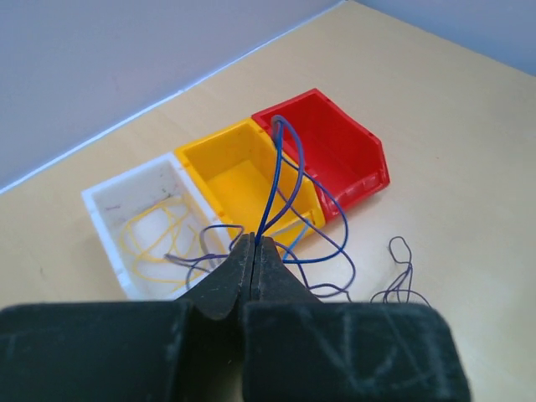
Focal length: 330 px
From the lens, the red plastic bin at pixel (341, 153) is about 51.3 centimetres away.
